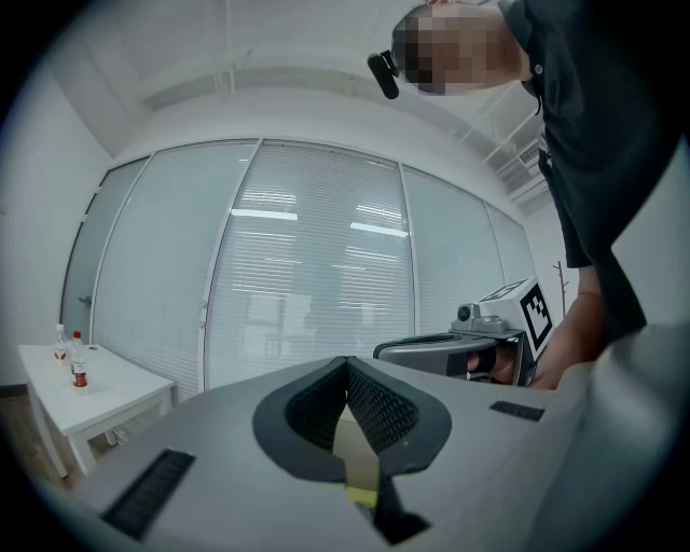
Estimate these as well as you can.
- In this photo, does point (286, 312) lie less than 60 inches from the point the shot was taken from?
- yes
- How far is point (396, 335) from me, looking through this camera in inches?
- 32 inches
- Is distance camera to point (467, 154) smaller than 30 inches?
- no
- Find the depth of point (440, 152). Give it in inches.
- 56 inches
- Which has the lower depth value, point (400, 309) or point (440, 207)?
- point (400, 309)
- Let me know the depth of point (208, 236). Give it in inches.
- 28 inches
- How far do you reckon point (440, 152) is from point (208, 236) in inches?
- 89 inches
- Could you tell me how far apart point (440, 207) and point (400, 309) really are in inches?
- 36 inches
